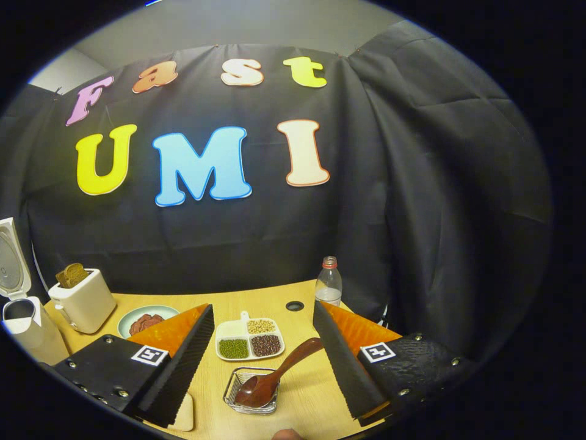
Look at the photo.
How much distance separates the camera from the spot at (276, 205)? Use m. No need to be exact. The camera is 0.70m from the spot at (276, 205).
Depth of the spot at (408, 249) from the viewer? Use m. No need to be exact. Maybe 0.58m.
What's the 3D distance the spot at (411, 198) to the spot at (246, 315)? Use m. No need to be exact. About 0.66m, straight-line.
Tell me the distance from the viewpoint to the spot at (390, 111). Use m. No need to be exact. It's 0.63m away.
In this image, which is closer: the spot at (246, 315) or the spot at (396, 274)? the spot at (246, 315)
